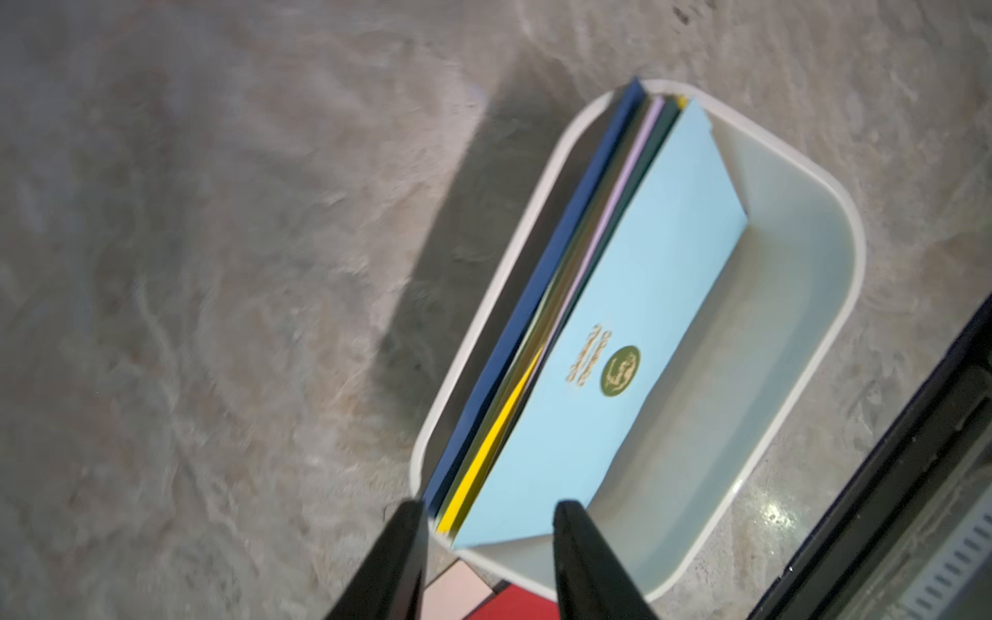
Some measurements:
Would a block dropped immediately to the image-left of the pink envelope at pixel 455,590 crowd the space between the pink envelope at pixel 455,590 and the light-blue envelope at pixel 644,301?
no
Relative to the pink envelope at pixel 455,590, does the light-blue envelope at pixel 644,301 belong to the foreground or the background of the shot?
the foreground
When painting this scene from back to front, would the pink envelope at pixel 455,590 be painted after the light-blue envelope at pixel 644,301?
no
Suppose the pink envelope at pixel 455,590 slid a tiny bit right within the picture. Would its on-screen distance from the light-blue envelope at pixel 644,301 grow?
no
